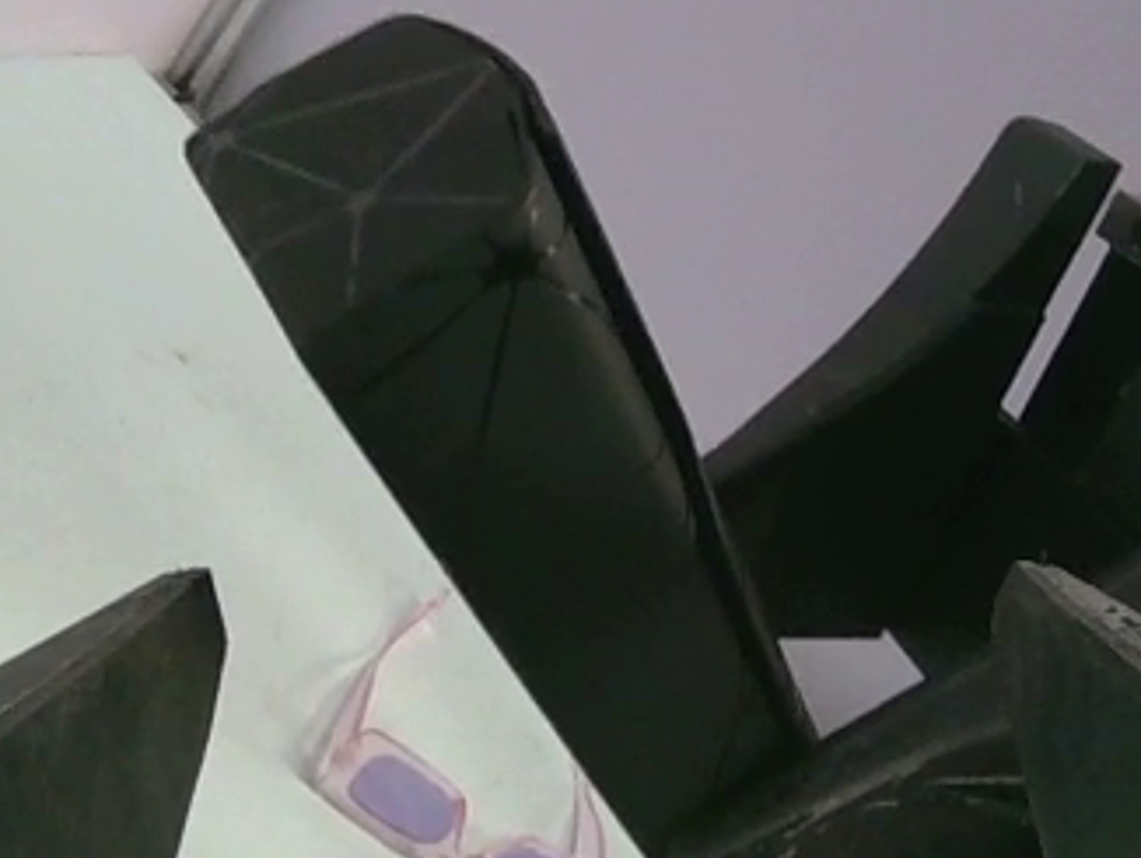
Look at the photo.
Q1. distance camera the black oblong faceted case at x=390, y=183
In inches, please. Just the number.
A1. 5.2

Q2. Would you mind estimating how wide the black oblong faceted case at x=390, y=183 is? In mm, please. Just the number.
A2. 30

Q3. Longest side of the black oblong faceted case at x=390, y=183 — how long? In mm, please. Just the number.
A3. 107

